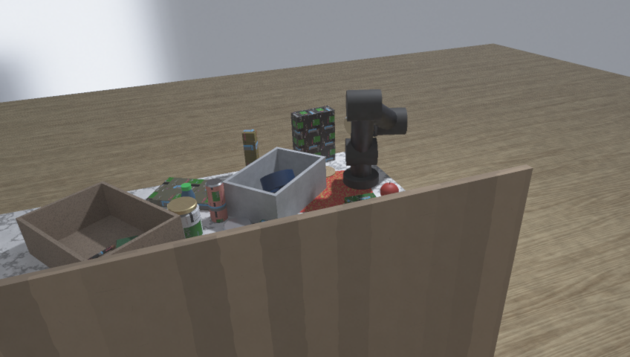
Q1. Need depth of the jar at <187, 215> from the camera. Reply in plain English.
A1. The jar at <187, 215> sits about 1.25 metres away.

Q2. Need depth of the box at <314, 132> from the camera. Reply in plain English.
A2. The box at <314, 132> sits about 1.67 metres away.

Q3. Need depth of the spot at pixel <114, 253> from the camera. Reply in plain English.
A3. The spot at pixel <114, 253> sits about 1.06 metres away.

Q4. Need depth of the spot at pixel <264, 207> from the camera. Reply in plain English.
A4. The spot at pixel <264, 207> sits about 1.32 metres away.

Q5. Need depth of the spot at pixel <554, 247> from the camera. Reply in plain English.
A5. The spot at pixel <554, 247> sits about 2.25 metres away.

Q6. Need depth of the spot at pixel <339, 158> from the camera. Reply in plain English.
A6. The spot at pixel <339, 158> sits about 1.78 metres away.

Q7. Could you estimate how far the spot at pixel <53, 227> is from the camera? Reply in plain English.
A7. I'd estimate 1.30 metres.

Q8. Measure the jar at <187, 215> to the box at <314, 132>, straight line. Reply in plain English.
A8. Straight line: 0.62 metres.

